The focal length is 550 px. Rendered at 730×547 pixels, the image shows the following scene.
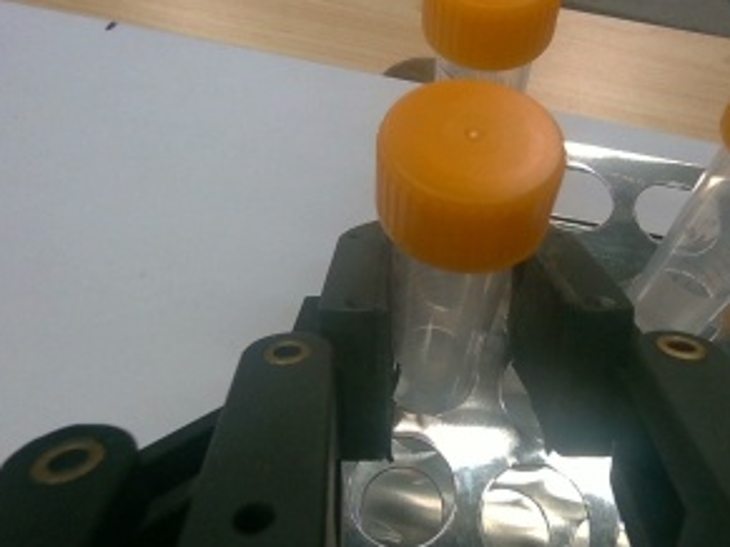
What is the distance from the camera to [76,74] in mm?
259

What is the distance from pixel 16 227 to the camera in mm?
219

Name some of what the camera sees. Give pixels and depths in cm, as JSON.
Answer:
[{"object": "metal tube rack", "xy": [485, 500], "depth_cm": 9.2}, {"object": "orange cap", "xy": [467, 171], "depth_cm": 4.7}]

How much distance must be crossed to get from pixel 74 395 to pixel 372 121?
0.498 feet

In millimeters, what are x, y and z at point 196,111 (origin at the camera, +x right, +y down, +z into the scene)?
(-72, -70, 244)

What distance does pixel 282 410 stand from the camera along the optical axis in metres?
0.062

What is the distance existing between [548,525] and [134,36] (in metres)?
0.276

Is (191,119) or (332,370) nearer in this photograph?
(332,370)

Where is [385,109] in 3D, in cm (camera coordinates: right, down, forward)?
(0.9, -7.2, 23.9)

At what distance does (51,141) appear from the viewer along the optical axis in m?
0.240

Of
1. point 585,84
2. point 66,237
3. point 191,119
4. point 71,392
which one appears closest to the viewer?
point 71,392

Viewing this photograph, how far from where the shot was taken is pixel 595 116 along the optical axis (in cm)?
25.6

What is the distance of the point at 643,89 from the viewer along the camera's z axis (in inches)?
10.38

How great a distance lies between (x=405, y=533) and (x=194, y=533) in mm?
54

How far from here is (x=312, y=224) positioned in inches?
8.32

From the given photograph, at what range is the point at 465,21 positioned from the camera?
0.076m

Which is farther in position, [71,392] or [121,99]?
[121,99]

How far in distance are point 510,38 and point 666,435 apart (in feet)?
0.183
